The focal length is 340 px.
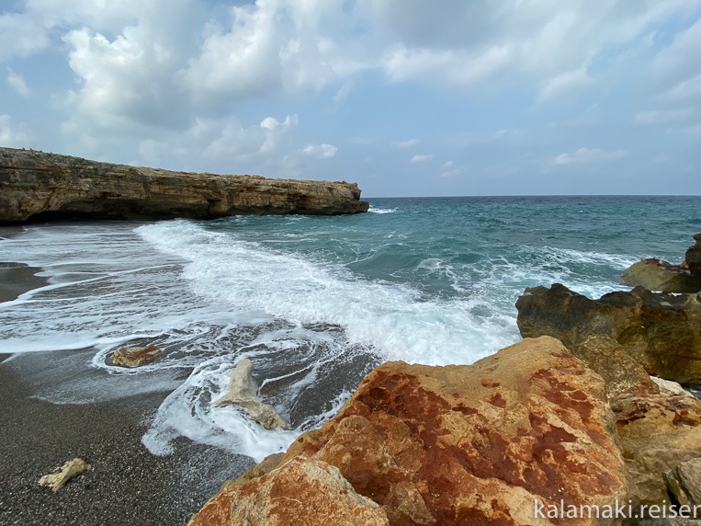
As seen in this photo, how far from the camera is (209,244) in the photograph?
16.9 meters

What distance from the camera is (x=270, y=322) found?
6.93 metres

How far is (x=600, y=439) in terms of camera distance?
2021 mm

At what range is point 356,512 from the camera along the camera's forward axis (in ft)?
4.66

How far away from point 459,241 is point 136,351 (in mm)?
16004

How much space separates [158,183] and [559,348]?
96.6 ft

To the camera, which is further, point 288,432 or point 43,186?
point 43,186

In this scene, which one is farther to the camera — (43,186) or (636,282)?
(43,186)

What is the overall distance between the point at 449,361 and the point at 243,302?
492 centimetres

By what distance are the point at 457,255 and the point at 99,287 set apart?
12269 mm

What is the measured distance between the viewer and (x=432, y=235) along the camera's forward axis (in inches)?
815

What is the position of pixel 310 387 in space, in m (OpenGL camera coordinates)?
(-0.55, -1.73, -4.72)

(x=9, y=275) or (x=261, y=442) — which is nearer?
(x=261, y=442)

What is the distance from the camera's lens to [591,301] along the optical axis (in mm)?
5598

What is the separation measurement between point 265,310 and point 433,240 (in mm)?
12994

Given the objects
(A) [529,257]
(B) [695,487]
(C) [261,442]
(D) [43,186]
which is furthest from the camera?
(D) [43,186]

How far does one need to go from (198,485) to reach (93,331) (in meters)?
4.53

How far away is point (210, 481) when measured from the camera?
10.3 feet

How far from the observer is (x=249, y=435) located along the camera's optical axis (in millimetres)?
3734

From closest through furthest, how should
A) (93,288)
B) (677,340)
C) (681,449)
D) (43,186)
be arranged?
(681,449) → (677,340) → (93,288) → (43,186)

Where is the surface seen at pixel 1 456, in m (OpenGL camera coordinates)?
(-3.39, -1.88, -3.34)

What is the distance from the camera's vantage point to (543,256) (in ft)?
47.0

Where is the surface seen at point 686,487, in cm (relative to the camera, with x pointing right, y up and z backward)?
(183, -122, -182)
